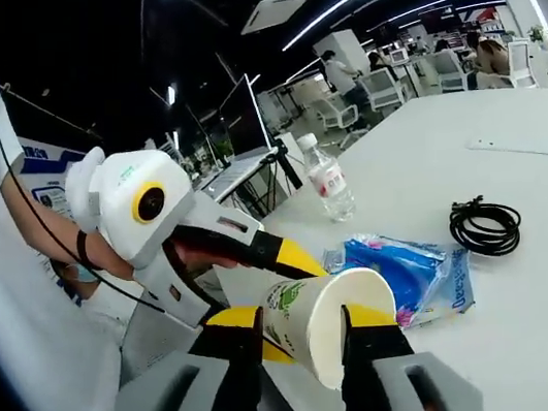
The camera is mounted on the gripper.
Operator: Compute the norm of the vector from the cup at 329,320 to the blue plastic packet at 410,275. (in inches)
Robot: 6.1
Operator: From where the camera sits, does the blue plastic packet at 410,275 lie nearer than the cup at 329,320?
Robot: no
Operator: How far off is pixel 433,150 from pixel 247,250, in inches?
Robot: 19.7
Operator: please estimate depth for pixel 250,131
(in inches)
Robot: 26.3
